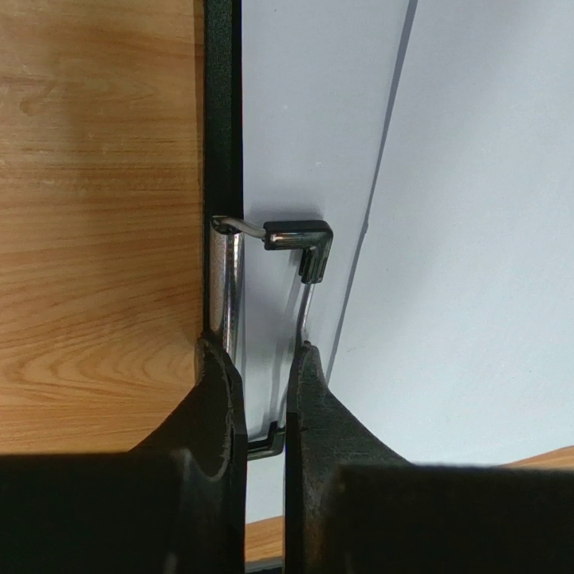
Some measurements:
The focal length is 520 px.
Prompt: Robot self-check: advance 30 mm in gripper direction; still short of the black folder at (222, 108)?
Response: nope

